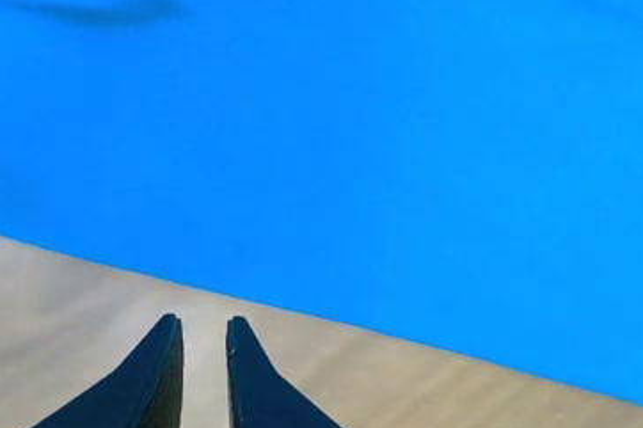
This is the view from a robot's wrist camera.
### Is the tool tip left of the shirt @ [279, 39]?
Yes.

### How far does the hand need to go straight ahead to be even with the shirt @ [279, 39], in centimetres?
About 5.7 centimetres.

